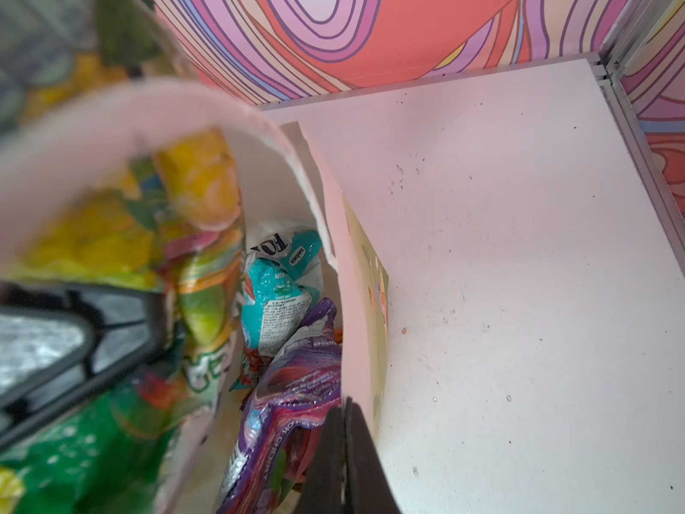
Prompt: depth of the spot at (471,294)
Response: 14.1in

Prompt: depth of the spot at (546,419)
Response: 11.9in

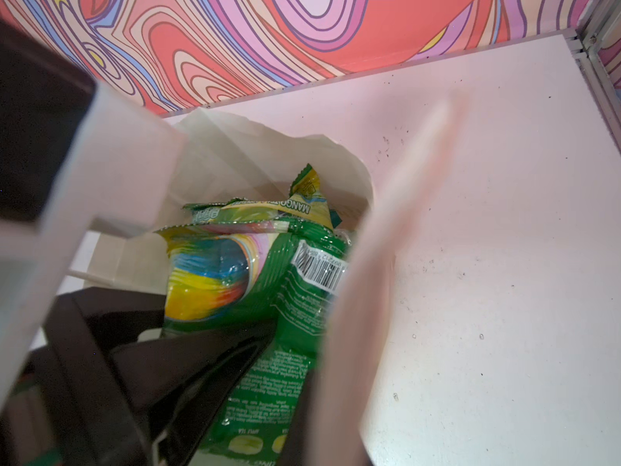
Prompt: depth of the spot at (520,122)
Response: 15.4in

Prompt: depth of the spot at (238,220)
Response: 5.9in

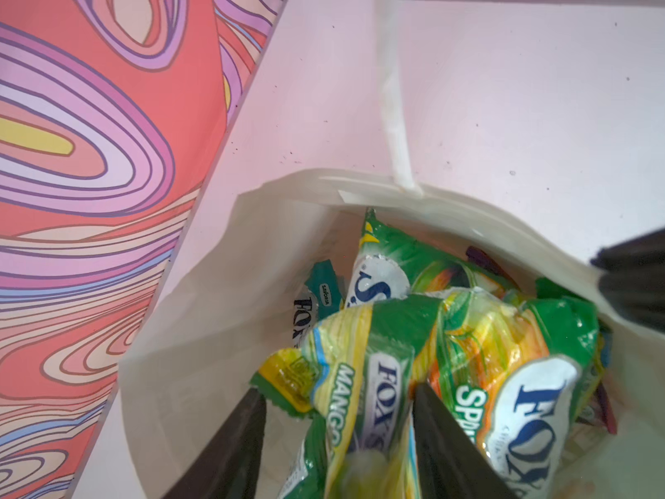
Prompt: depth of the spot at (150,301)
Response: 21.1in

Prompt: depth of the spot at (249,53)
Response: 20.7in

